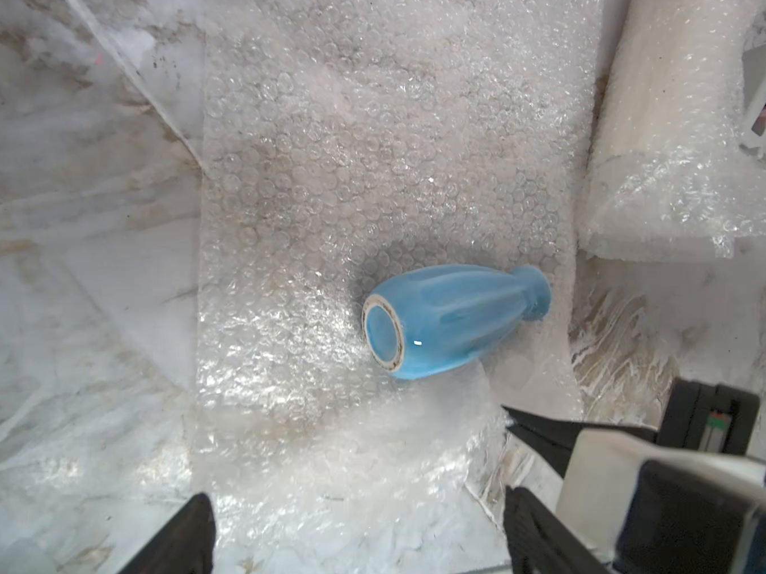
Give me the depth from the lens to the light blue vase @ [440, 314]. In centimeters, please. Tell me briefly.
Roughly 20 centimetres from the viewpoint.

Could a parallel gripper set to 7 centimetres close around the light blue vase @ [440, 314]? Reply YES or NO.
YES

